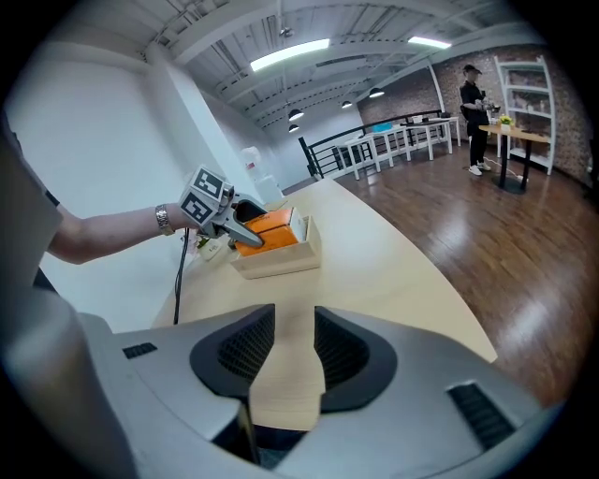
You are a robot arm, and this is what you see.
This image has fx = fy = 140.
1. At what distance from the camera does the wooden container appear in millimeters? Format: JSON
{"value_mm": 334}
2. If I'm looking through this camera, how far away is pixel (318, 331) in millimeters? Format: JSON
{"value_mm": 97}
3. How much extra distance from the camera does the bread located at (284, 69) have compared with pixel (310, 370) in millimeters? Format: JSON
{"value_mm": null}
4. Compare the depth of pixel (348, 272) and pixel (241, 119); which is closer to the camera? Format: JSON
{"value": "pixel (348, 272)"}
